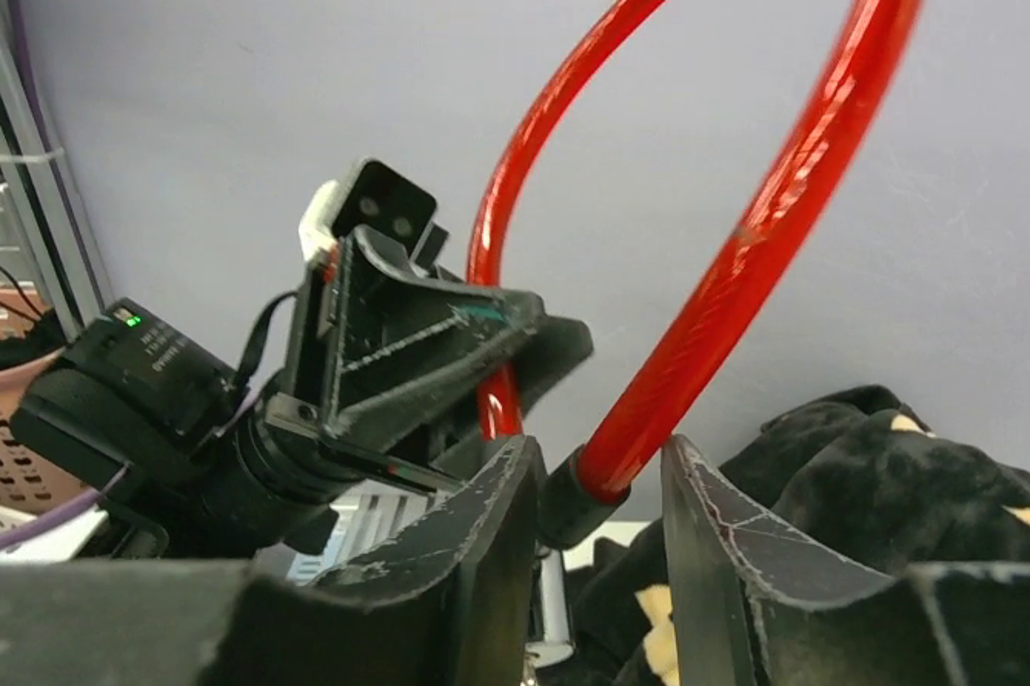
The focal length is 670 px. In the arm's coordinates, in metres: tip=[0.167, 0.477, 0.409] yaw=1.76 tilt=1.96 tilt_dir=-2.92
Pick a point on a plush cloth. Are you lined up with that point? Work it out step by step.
Plush cloth: pixel (901, 499)
Where the gripper would land if lowered straight down: (598, 456)
Error right in the image ≈ 0.217 m
Error up in the image ≈ 0.230 m (measured in the arm's xy plane; from this camera angle, the point appears below the landing spot)
Image right, in the arm's axes = (cos(yaw), sin(yaw)) = (cos(1.76), sin(1.76)) = (-0.188, 0.982)
Image up, in the arm's axes = (-sin(yaw), cos(yaw)) = (-0.982, -0.188)
Move = error right × image right + error up × image up = 0.217 × (-0.188, 0.982) + 0.230 × (-0.982, -0.188) = (-0.267, 0.170) m
Goal = tip + move = (0.167, 0.477) + (-0.267, 0.170) = (-0.100, 0.647) m
Length of the move = √((-0.267)² + 0.170²) = 0.317 m
Lined up (within 0.02 m)? 0.317 ≥ 0.02, so no
